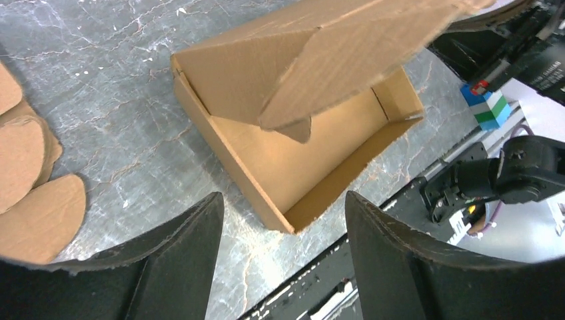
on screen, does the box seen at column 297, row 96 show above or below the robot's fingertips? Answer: above
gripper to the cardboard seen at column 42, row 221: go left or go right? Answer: left
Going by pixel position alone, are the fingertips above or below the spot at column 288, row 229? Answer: above
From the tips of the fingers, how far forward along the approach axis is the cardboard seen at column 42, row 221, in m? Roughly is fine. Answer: 0.03 m
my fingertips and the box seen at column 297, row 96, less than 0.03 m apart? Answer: no
